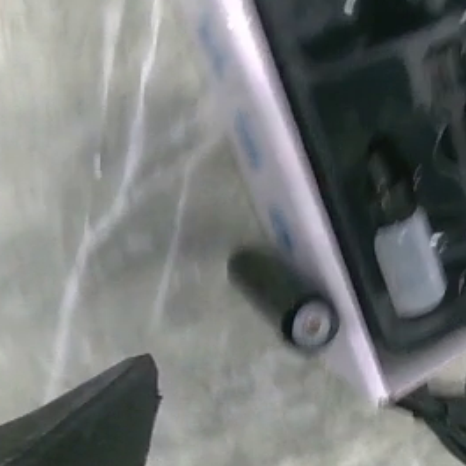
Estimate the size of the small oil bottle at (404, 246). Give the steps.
True size ~ 5.9 cm
Endpoints: (374, 143), (424, 313)
Size in the image = sqrt((424 - 374)**2 + (313 - 143)**2) = 177 px
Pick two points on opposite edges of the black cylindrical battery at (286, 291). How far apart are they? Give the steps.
True size ~ 1.5 cm
Endpoints: (264, 314), (301, 278)
Size in the image = sqrt((301 - 264)**2 + (314 - 278)**2) = 52 px
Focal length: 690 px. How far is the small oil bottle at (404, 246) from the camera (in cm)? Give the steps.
Depth = focal length * true size / size in the image = 690 * 5.9 / 177 = 23.0 cm
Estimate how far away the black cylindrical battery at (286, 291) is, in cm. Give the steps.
Depth = focal length * true size / size in the image = 690 * 1.5 / 52 = 19.9 cm
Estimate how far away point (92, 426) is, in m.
0.11
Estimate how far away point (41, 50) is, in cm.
21.0
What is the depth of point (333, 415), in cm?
29.1
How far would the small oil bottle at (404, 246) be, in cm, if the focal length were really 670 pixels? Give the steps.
Depth = focal length * true size / size in the image = 670 * 5.9 / 177 = 22.3 cm
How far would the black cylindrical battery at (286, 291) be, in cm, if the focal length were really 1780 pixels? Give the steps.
Depth = focal length * true size / size in the image = 1780 * 1.5 / 52 = 51.3 cm
